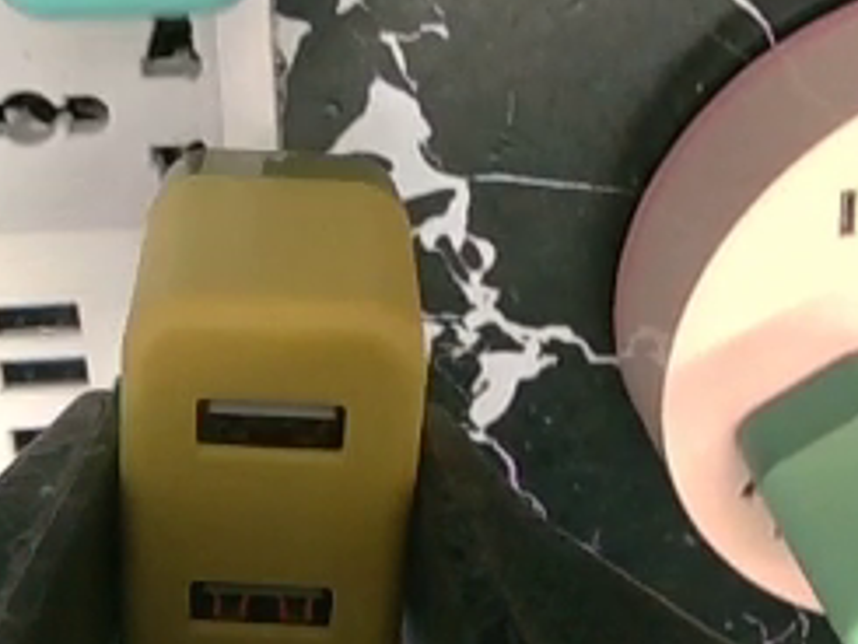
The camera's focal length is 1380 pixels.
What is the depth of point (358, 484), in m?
0.117
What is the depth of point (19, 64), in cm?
17.8
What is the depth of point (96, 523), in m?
0.118
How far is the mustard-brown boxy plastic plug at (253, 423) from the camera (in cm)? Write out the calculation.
Actual size ≈ 2.5 cm
Opposite edges: (120, 418), (421, 430)
Size in the image = √((421 − 120)² + (430 − 418)²) = 301 px
Depth = focal length × actual size / size in the image = 1380 × 2.5 / 301 = 11.5 cm
